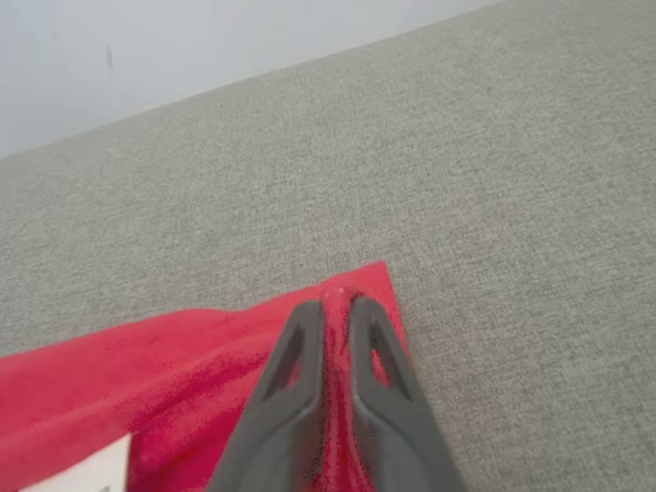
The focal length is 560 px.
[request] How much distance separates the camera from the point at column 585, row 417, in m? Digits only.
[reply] 0.125
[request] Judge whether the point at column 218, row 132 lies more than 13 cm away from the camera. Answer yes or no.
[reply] yes
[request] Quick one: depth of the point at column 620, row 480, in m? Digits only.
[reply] 0.113
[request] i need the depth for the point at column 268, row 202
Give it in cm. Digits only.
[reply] 22.6
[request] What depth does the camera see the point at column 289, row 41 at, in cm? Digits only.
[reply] 50.5
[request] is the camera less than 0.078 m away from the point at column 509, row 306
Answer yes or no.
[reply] no
